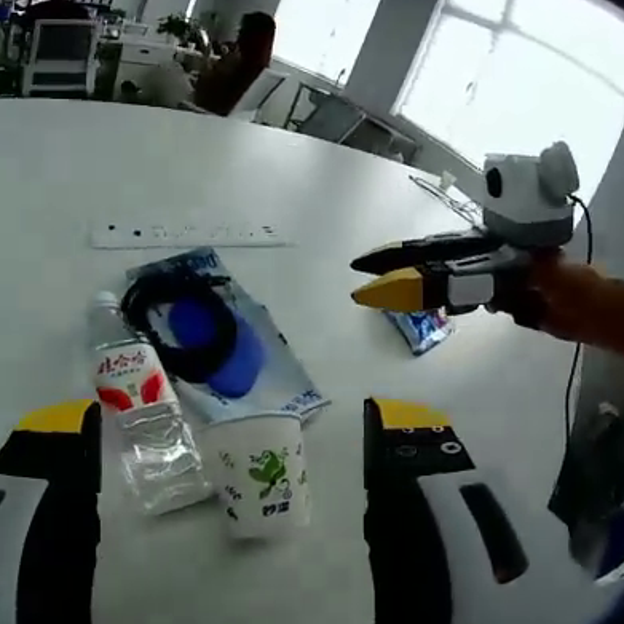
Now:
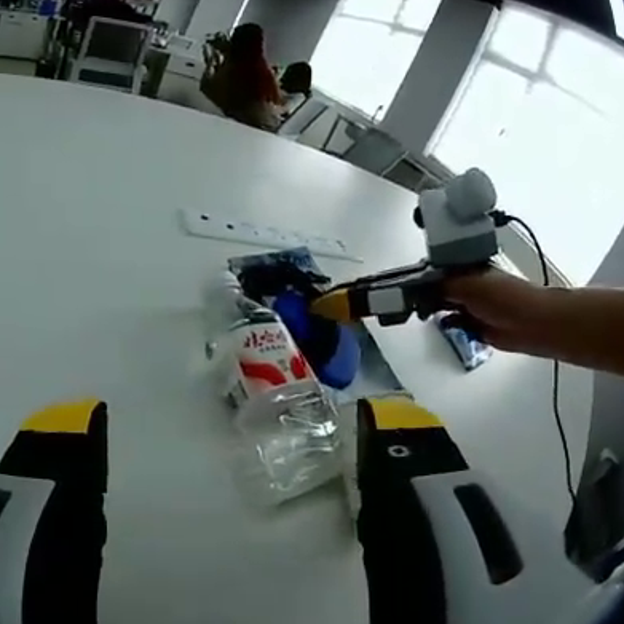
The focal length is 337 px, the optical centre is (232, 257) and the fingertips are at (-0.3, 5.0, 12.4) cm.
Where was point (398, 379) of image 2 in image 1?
[314, 380]
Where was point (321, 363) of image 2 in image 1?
[209, 373]
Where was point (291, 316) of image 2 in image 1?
[184, 324]
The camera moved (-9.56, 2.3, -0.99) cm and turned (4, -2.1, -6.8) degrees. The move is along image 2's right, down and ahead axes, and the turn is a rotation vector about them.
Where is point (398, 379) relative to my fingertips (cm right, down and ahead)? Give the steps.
Same point in image 1: (314, 380)
Lens distortion: too large to triangulate
Depth by eye ≈ 29.5 cm
Right of the camera ≈ 16.7 cm
Down from the camera ≈ 12.3 cm
From the fingertips = (right, down, depth) − fingertips = (16.7, 12.3, 29.5) − (-0.3, 5.0, 12.4) = (17.0, 7.3, 17.1) cm
Would the fingertips close on that exact spot? no
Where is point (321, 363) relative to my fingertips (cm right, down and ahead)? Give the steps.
Same point in image 1: (209, 373)
Lens distortion: small
Without the rotation = (209, 373) rotated by (-4, 2.1, 6.8) degrees = (206, 397)
Disparity in x = 206 − 321 = -115 px
Pixels from centre = 206 − 232 = -26 px
Depth = (focal length × move right − pixels from centre × move ahead) ÷ disparity = (337 × (-9.56) − (-26) × (-0.99)) ÷ (-115) = (-3221.72 − 25.74) ÷ (-115) = -3247.46 ÷ (-115) = 28.2 cm
Right of the camera ≈ 7.9 cm
Down from the camera ≈ 9.5 cm
From the fingertips = (right, down, depth) − fingertips = (7.9, 9.5, 28.2) − (-0.3, 5.0, 12.4) = (8.2, 4.5, 15.8) cm
Would the fingertips close on that exact spot? no
